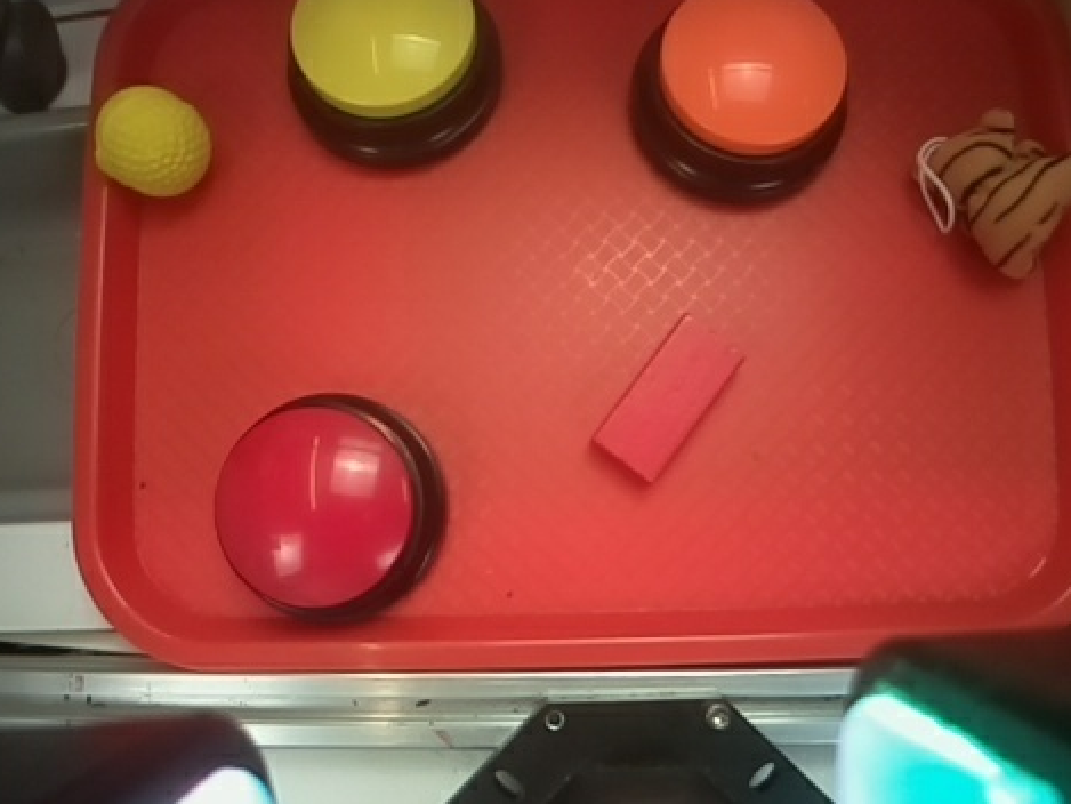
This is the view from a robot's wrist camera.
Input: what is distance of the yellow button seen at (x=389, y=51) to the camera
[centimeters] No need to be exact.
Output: Around 27 centimeters.
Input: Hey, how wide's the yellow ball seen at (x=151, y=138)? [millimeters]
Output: Around 43 millimeters.
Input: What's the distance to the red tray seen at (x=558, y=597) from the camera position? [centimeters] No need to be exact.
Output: Around 29 centimeters.
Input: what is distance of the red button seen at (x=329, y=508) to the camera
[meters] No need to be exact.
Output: Around 0.26 meters.
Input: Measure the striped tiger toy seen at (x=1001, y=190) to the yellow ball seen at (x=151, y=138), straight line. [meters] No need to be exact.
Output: Around 0.32 meters.
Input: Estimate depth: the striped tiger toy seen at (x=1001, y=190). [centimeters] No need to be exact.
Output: Around 27 centimeters.
